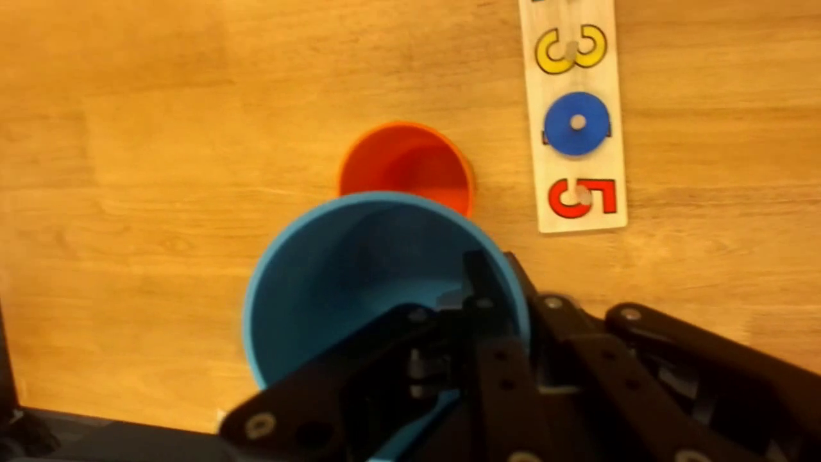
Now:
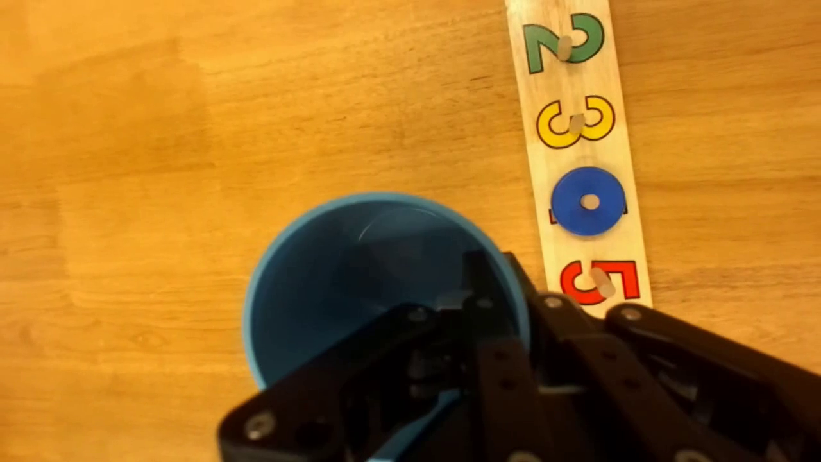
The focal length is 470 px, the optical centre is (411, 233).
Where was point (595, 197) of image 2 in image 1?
[583, 119]
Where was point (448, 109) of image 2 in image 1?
[455, 34]
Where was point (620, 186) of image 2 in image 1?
[607, 111]
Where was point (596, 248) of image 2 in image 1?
[581, 168]
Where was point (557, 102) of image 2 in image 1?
[555, 30]
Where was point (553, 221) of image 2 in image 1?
[545, 141]
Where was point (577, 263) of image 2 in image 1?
[564, 181]
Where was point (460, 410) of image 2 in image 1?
on the gripper
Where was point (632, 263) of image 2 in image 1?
[612, 181]
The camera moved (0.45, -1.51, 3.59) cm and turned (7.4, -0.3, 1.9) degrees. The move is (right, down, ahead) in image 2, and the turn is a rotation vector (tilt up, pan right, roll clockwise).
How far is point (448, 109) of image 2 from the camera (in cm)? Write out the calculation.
Same point in image 1: (455, 34)
Lens distortion: small
Without the rotation = (455, 34) rotated by (-7.4, 0.3, -1.9) degrees = (450, 101)
Parallax in y = 101 - 109 = -8 px, too small to triangulate
Depth by eye ≈ 29.4 cm
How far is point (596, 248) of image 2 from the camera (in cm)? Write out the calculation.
Same point in image 1: (581, 168)
Lens distortion: small
Without the rotation = (581, 168) rotated by (-7.4, 0.3, -1.9) degrees = (581, 223)
Parallax in y = 223 - 248 = -25 px
Pixels from centre = 223 - 233 = -10 px
Depth = (focal length × move down - pixels from centre × move ahead) / parallax = (470 × (-1.51) - (-10) × 3.59) / (-25) = (-709.7 - (-35.9)) / (-25) = -673.8 / (-25) = 27.0 cm
